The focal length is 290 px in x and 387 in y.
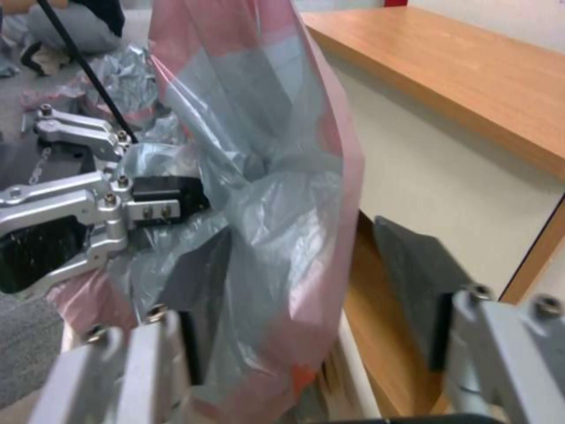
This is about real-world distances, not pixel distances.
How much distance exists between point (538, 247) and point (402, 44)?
25.5cm

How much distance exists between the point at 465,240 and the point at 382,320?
28.5 cm

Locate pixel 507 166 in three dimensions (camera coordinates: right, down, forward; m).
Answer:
(0.211, -0.033, 0.266)

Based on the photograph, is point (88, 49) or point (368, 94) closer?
point (368, 94)

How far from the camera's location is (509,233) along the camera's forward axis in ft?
0.922

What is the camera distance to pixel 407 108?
1.116ft

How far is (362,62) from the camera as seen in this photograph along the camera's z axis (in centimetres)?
36.0

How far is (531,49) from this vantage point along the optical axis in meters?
0.437

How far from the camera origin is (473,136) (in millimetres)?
285

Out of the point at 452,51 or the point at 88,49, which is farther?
the point at 88,49

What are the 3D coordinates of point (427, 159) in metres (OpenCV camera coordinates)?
(0.172, -0.048, 0.338)

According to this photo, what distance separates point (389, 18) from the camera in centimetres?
50.2

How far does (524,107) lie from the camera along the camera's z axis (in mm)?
288

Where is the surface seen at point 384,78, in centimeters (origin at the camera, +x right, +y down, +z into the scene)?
(12.2, -12.1, 34.0)

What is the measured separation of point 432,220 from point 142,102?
105.8 centimetres

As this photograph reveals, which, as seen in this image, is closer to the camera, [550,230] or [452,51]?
[550,230]

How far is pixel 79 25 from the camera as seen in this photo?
1.261 meters

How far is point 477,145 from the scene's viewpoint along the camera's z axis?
0.284 metres

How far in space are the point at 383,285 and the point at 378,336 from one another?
0.096 meters

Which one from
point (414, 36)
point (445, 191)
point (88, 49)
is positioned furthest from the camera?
point (88, 49)

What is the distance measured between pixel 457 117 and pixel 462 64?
0.122 metres

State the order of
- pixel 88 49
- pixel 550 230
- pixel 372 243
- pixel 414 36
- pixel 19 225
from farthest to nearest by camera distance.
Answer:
pixel 88 49, pixel 372 243, pixel 414 36, pixel 550 230, pixel 19 225

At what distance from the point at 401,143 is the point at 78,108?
1156 mm
